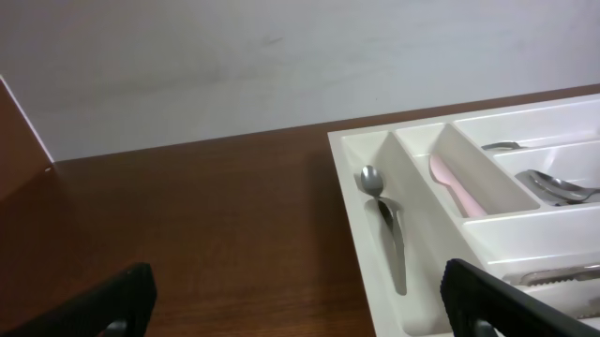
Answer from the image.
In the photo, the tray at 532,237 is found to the right of the gripper.
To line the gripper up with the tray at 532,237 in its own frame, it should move 20.9 centimetres right and 10.2 centimetres down.
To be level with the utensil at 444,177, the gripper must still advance 28.6 centimetres.
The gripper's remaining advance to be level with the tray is 14.6 centimetres.
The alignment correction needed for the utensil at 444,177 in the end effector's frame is 19.0 centimetres right and 11.4 centimetres down.
